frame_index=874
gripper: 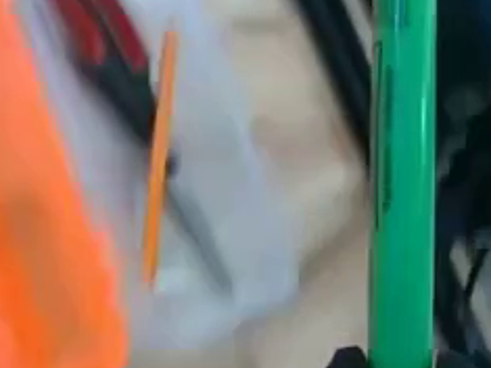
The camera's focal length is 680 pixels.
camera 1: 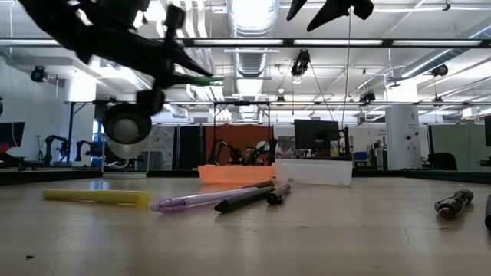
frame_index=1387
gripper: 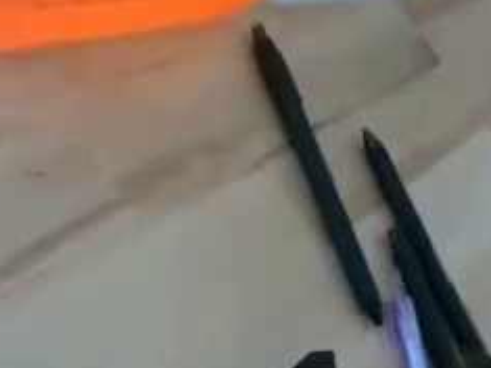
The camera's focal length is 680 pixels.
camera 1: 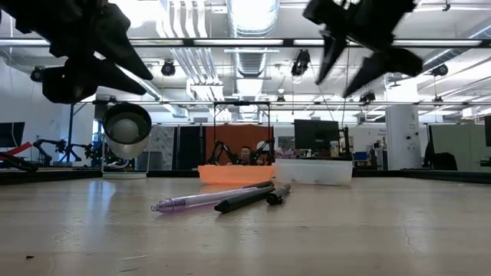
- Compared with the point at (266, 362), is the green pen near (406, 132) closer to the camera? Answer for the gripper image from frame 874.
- Yes.
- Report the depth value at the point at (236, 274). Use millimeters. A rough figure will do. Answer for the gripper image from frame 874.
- 436 millimeters.
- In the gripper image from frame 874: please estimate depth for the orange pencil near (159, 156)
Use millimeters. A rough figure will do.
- 412 millimeters.
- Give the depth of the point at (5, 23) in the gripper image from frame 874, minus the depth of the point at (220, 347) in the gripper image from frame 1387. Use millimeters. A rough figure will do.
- 60 millimeters.
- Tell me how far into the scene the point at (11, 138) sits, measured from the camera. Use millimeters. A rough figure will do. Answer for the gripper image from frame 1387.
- 258 millimeters.
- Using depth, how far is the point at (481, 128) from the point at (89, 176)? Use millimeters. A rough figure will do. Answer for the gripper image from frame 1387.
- 233 millimeters.
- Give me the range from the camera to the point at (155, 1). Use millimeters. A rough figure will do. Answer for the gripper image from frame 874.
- 491 millimeters.
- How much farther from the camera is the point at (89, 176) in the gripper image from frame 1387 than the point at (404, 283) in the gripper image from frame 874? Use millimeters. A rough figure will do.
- 174 millimeters.
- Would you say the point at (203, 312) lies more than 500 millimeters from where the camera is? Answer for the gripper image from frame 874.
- No.
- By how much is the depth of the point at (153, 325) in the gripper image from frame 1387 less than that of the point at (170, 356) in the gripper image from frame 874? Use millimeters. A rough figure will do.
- 105 millimeters.
